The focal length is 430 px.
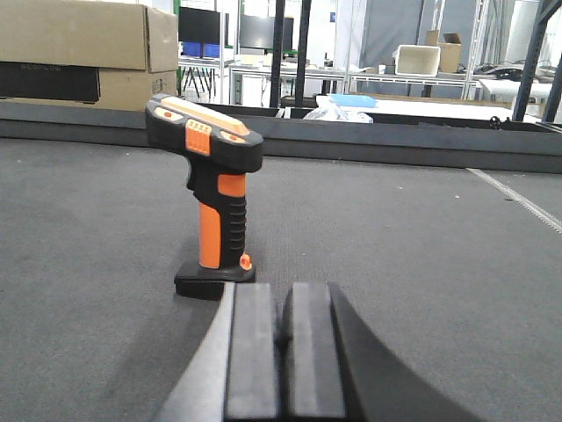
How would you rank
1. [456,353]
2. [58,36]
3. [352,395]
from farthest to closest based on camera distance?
[58,36], [456,353], [352,395]

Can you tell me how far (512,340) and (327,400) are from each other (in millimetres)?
369

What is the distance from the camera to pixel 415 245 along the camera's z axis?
1.818 ft

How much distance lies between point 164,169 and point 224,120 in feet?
1.529

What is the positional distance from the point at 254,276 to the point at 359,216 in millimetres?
263

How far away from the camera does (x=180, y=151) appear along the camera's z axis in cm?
36.6

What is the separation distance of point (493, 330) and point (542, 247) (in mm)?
230

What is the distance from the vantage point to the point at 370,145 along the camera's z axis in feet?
3.054

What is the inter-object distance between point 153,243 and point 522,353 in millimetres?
394

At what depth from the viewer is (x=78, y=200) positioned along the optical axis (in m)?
0.642

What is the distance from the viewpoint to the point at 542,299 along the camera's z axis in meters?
0.447

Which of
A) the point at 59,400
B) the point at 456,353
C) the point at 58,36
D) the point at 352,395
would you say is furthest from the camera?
the point at 58,36

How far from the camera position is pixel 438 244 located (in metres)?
0.560

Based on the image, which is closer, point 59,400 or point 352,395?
point 352,395

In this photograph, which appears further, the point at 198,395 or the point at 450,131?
the point at 450,131

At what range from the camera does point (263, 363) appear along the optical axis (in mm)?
87

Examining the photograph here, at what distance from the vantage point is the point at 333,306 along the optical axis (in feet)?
0.350

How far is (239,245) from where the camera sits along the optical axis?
411mm

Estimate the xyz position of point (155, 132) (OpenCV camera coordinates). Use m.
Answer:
(-0.103, -0.054, 0.361)

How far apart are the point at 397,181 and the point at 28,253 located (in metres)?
0.602

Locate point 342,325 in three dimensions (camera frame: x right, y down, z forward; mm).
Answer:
(14, 29, 99)

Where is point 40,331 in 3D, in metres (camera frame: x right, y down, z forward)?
(-0.196, 0.110, 0.361)

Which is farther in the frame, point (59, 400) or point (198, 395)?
point (59, 400)
